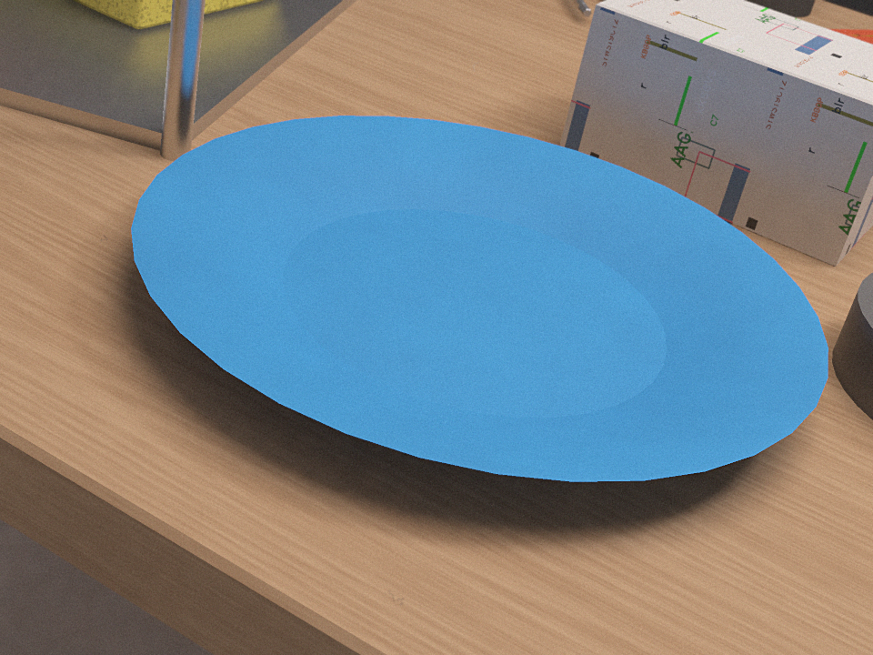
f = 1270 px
depth at the plate located at (480, 298): 40.2 centimeters.
the surface at (166, 560) z-depth: 29.5 centimeters.
range to the surface at (662, 145): 50.1 centimeters.
the surface at (131, 203) z-depth: 42.0 centimeters.
